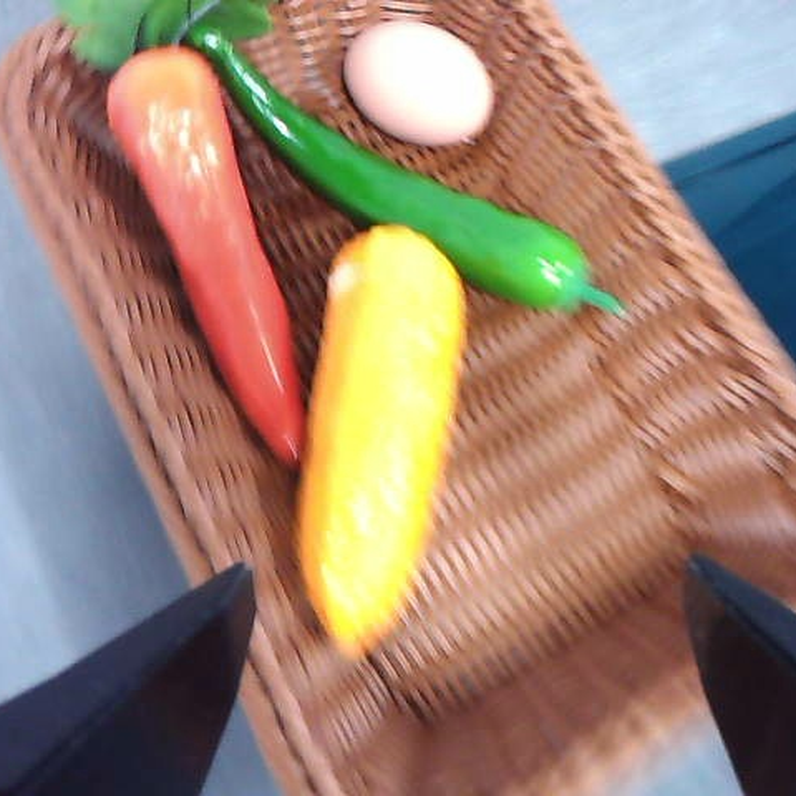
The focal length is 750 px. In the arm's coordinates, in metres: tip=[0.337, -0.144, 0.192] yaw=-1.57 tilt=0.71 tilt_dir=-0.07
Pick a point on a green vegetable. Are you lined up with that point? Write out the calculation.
Green vegetable: pixel (513, 256)
Going straight down, the gripper lands at: (450, 632)
Error right in the picture ≈ 0.021 m
Error up in the picture ≈ 0.130 m
Picture right, in the arm's axes = (cos(yaw), sin(yaw)) = (cos(-1.57), sin(-1.57)) = (0.001, -1.000)
Picture up, in the arm's axes = (-sin(yaw), cos(yaw)) = (1.000, 0.001)
Move = error right × picture right + error up × picture up = 0.021 × (0.001, -1.000) + 0.130 × (1.000, 0.001) = (0.130, -0.021) m
New position = tip + move = (0.337, -0.144) + (0.130, -0.021) = (0.467, -0.165) m
Distance to move = √(0.130² + (-0.021)²) = 0.132 m
Lined up (within 0.02 m)? 0.132 ≥ 0.02, so no
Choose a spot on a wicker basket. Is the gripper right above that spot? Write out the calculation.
Wicker basket: pixel (619, 446)
Going straight down, the gripper lands at: (450, 632)
Error right in the picture ≈ 0.065 m
Error up in the picture ≈ 0.069 m
Picture right, in the arm's axes = (cos(yaw), sin(yaw)) = (cos(-1.57), sin(-1.57)) = (0.001, -1.000)
Picture up, in the arm's axes = (-sin(yaw), cos(yaw)) = (1.000, 0.001)
Move = error right × picture right + error up × picture up = 0.065 × (0.001, -1.000) + 0.069 × (1.000, 0.001) = (0.069, -0.065) m
New position = tip + move = (0.337, -0.144) + (0.069, -0.065) = (0.406, -0.209) m
Distance to move = √(0.069² + (-0.065)²) = 0.095 m
Lined up (within 0.02 m)? 0.095 ≥ 0.02, so no
